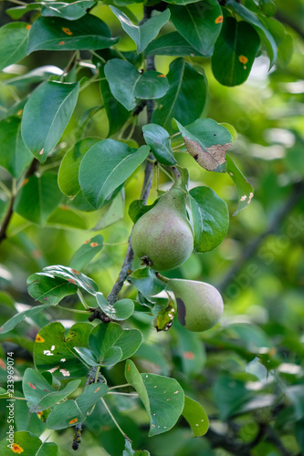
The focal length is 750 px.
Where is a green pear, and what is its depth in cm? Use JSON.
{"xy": [164, 233], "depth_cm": 52.6}
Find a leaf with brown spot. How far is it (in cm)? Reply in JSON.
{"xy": [207, 143], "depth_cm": 54.5}
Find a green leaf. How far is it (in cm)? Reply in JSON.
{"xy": [69, 35], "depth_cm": 62.0}
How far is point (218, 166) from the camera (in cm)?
53.8
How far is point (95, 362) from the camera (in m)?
0.541
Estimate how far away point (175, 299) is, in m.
0.593
